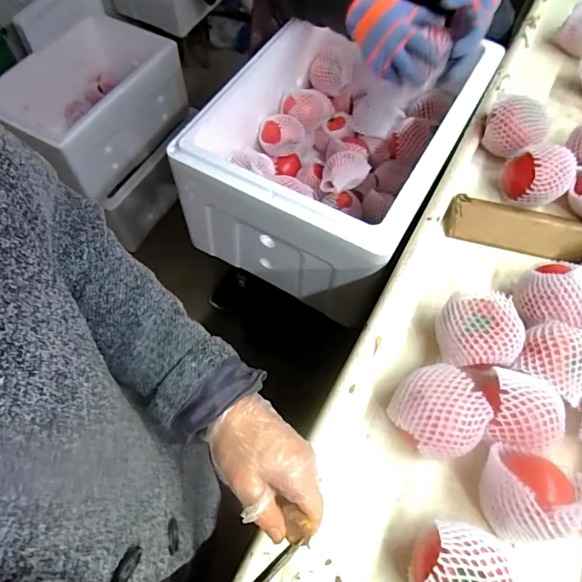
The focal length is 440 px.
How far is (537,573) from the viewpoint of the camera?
0.436 meters

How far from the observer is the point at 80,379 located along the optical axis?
0.676 ft

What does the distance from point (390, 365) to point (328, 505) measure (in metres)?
0.168

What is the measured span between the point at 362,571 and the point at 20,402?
387 millimetres

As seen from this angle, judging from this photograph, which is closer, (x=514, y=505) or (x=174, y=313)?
(x=174, y=313)

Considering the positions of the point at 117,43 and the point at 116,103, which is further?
the point at 117,43

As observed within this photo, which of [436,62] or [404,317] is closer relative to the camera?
[404,317]

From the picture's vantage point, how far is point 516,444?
0.445m

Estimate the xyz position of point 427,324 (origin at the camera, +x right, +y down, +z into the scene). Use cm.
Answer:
(16.5, 4.1, 55.2)

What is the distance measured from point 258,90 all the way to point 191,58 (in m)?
1.480

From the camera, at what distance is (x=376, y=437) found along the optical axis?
0.489m

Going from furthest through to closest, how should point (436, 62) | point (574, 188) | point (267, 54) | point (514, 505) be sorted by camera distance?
1. point (267, 54)
2. point (436, 62)
3. point (574, 188)
4. point (514, 505)

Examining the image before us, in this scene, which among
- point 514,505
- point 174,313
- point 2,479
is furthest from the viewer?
point 514,505

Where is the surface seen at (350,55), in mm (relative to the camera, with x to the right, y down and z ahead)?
(111, -450, 861)

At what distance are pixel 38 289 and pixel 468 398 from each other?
39.2cm

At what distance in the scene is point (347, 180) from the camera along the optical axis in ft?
2.636

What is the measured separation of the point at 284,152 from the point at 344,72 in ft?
0.703

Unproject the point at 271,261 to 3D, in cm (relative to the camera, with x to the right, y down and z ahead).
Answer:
(-3.7, -4.9, 75.8)

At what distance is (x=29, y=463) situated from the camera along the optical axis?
0.169m

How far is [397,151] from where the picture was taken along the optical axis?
87.9cm

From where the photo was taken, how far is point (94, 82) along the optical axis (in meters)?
1.443

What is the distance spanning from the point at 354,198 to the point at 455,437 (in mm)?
505

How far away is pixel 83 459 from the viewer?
19.6 cm
